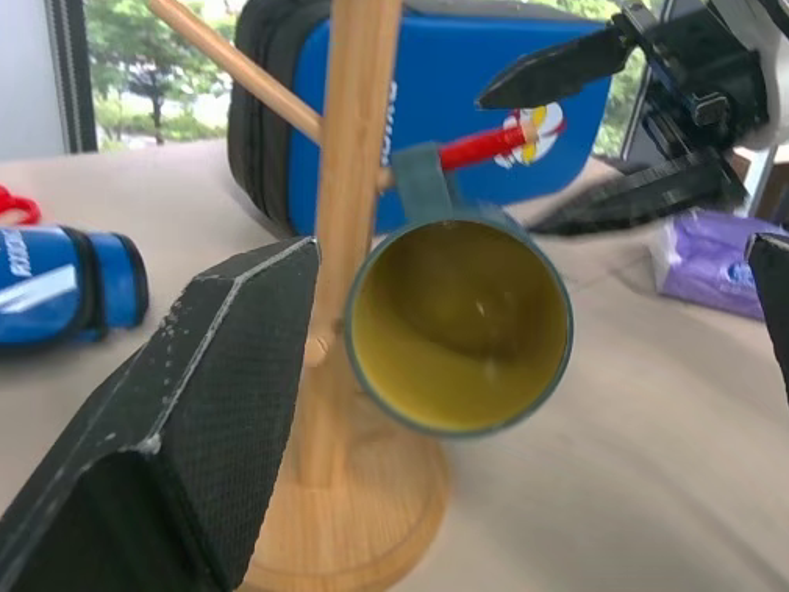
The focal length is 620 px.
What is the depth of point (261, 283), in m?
0.078
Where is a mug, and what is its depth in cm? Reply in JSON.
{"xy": [456, 314], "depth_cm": 26.2}
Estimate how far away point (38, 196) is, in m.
0.490
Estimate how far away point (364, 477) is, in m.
0.292
